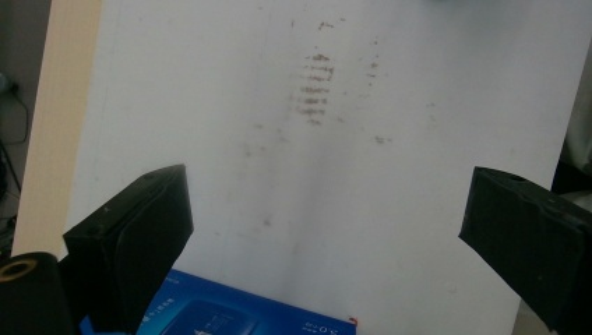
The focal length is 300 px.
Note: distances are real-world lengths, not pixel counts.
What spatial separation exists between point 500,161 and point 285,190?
209 millimetres

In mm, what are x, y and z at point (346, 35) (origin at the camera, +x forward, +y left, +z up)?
(305, -51, 134)

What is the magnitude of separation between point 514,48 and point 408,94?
4.08 inches

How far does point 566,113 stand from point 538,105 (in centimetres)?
2.4

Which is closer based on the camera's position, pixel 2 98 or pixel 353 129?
pixel 353 129

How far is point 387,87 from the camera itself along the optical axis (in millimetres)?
300

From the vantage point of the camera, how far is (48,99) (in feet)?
1.260

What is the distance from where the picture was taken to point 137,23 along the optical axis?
1.125ft

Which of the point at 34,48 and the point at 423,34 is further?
the point at 34,48

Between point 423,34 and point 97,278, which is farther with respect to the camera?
point 423,34

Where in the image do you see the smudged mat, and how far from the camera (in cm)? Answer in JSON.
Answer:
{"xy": [314, 84], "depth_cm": 31.1}

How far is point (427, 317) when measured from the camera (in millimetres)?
297

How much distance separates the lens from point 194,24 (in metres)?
0.332

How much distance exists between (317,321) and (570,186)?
45.5cm

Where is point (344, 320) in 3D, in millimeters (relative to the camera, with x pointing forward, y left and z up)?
(310, -49, -157)

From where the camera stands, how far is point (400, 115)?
0.980ft

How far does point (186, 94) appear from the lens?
33.4 centimetres

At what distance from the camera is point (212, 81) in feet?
1.080
